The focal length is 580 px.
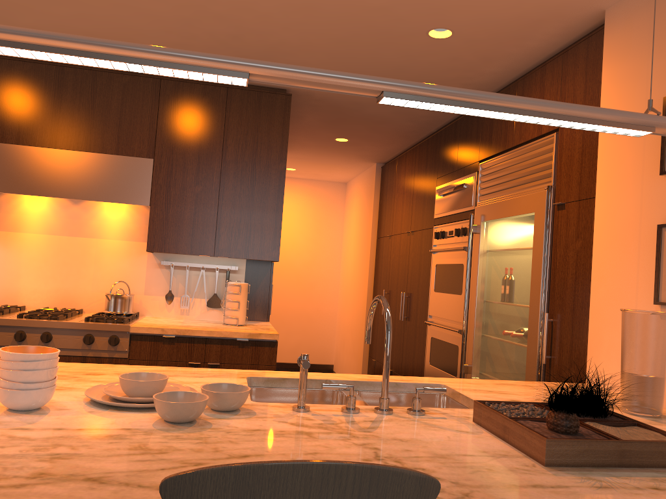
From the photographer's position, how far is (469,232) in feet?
12.4

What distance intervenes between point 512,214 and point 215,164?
1966mm

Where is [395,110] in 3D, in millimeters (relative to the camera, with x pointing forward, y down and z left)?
(4400, -1059, -479)

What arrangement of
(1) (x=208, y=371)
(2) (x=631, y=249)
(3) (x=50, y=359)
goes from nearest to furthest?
(3) (x=50, y=359) → (1) (x=208, y=371) → (2) (x=631, y=249)

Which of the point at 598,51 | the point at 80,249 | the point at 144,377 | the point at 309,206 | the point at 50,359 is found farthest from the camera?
the point at 309,206

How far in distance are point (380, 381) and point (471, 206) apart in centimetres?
207

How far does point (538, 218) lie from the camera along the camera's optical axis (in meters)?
3.05

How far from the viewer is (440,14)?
2768 mm

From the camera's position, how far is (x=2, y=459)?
43.0 inches

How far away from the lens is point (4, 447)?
1.16 meters

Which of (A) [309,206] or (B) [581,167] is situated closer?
(B) [581,167]

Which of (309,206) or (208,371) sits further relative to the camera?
(309,206)

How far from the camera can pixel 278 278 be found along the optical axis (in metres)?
7.81

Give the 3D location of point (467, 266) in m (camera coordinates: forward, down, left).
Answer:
(3.78, 0.11, -0.89)

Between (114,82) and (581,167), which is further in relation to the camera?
(114,82)

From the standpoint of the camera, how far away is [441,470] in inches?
47.7

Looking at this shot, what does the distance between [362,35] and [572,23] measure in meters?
1.04

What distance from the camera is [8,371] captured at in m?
1.40

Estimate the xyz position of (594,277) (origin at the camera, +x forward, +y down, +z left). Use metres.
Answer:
(2.54, 0.12, -1.15)

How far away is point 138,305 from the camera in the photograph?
4.10 m

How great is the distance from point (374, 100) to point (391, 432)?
311 cm

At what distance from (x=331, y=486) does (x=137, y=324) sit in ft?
9.85

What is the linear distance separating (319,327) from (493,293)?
15.0ft
